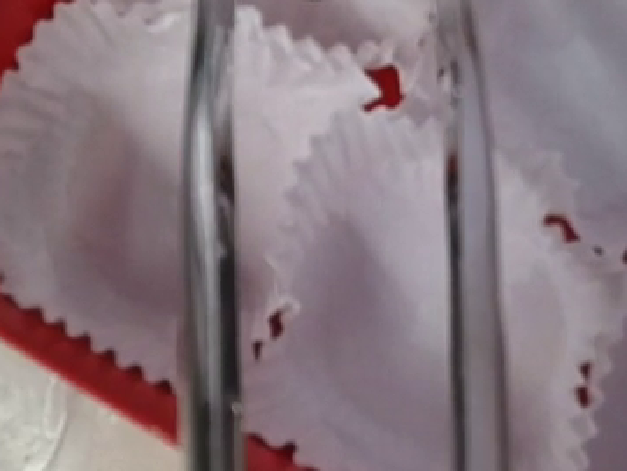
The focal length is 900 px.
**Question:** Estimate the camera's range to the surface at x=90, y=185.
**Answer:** 18.5 centimetres.

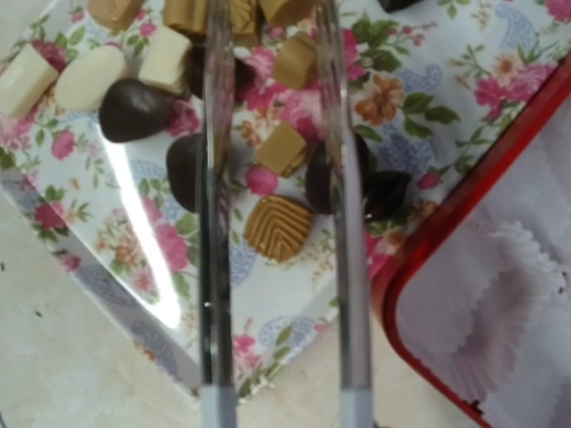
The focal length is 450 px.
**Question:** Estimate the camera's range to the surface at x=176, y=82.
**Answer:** 19.4 centimetres.

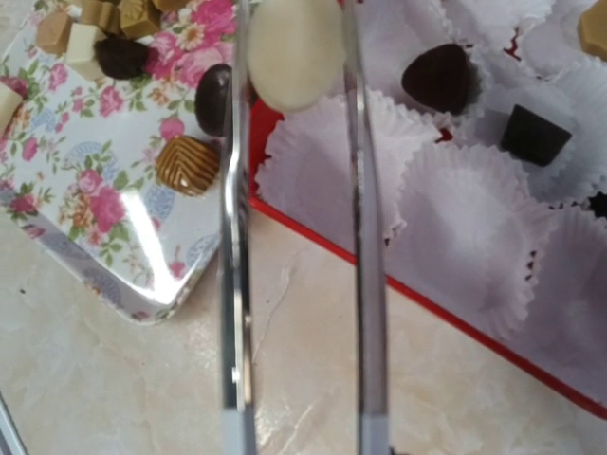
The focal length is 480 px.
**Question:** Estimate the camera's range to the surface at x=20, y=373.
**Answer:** 26.5 centimetres.

